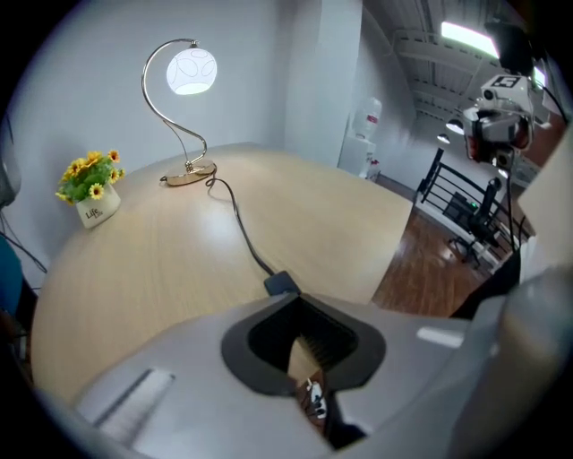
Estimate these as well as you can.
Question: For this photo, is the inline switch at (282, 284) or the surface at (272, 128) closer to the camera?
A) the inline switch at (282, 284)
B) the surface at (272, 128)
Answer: A

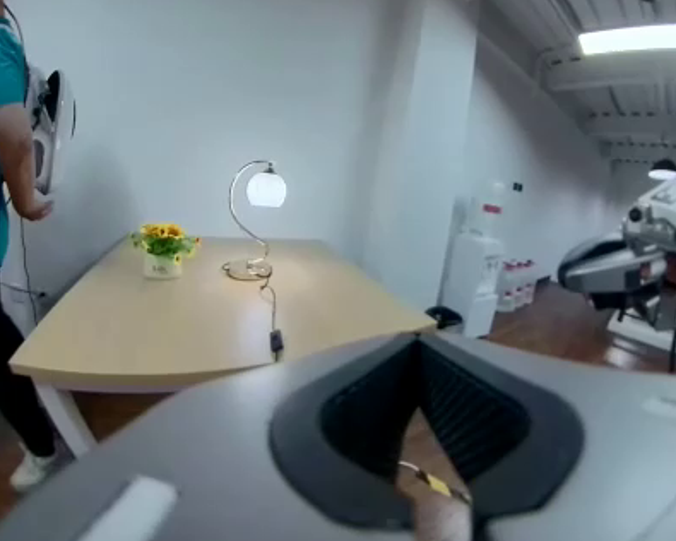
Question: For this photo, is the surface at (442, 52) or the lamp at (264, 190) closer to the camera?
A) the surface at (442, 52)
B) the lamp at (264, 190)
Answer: B

